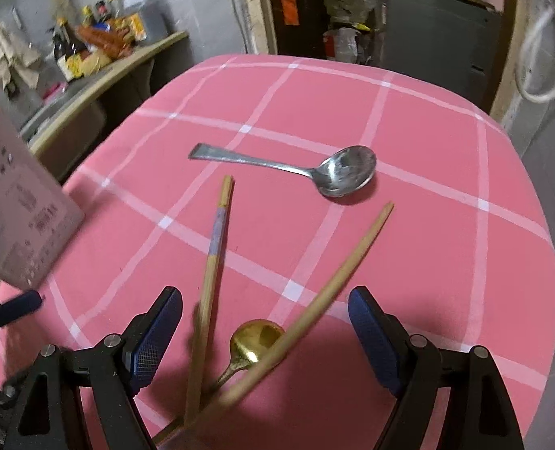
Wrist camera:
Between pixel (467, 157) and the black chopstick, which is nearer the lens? black chopstick not found
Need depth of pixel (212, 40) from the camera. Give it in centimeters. 56.6
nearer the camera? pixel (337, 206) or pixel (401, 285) pixel (401, 285)
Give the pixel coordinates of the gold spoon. (253, 346)
